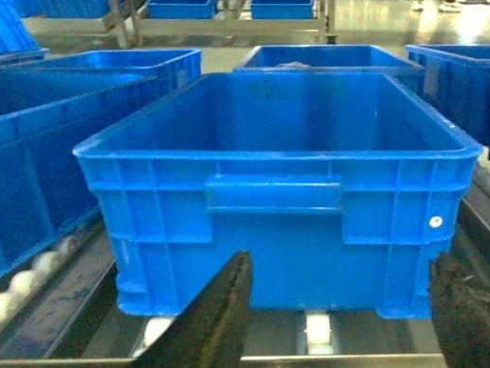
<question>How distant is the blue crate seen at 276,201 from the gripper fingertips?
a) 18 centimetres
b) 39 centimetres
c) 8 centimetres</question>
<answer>a) 18 centimetres</answer>
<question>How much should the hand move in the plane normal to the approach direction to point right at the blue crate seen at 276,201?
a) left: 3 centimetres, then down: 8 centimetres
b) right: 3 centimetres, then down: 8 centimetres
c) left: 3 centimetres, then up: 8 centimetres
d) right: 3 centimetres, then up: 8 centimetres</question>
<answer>a) left: 3 centimetres, then down: 8 centimetres</answer>
